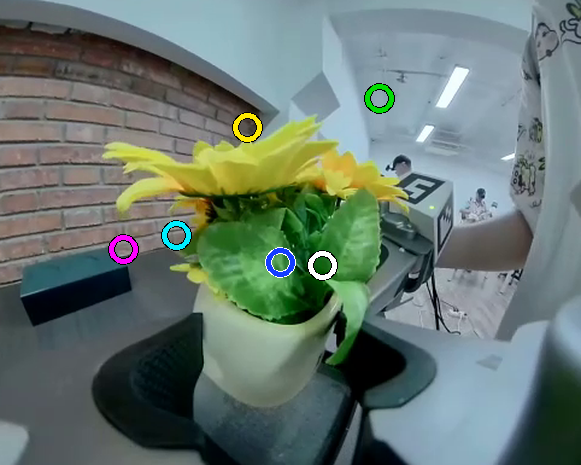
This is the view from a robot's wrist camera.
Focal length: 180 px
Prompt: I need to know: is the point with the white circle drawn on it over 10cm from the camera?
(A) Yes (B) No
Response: B

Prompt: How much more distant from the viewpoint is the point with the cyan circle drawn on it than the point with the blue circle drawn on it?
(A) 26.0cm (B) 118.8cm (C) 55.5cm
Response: C

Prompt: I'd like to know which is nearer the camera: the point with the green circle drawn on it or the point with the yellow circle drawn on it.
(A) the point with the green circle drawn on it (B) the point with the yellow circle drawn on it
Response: B

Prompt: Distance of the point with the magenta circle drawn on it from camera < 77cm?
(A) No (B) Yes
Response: B

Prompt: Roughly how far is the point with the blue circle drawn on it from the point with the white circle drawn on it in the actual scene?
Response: 1.6cm.

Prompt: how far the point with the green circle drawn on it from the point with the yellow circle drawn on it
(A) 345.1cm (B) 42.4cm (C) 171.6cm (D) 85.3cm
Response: A

